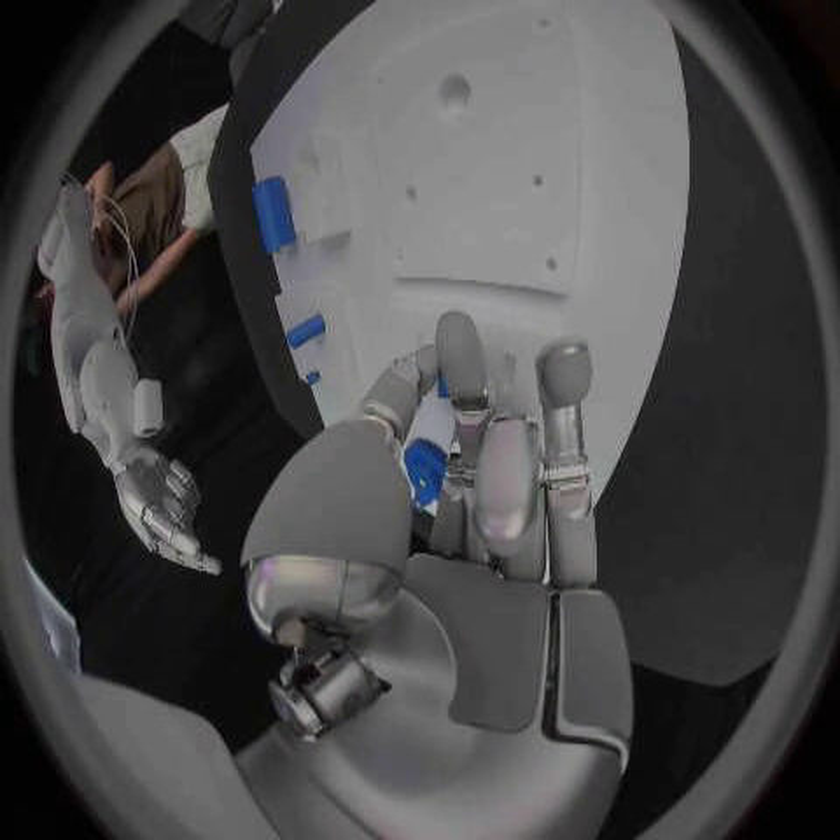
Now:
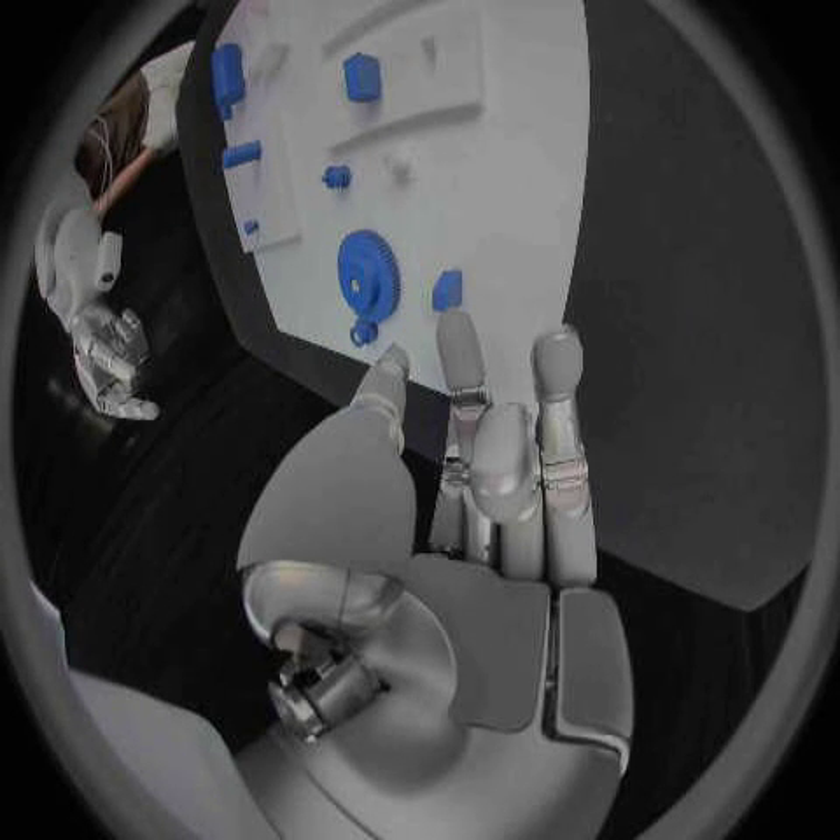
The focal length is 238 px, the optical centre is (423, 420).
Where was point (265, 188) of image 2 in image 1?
[327, 355]
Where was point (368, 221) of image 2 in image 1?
[436, 437]
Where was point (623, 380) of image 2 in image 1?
[615, 568]
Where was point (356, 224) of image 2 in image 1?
[423, 432]
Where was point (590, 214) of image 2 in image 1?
[609, 493]
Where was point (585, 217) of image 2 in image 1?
[604, 494]
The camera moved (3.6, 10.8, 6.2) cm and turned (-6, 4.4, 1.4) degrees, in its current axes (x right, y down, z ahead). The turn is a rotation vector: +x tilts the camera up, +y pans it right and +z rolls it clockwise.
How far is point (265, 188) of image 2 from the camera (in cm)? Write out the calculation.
In image 1: (327, 355)
Lens distortion: too large to triangulate
Depth ≈ 16.2 cm
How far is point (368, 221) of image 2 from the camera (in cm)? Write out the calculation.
In image 1: (436, 437)
Lens distortion: too large to triangulate
Depth ≈ 15.1 cm
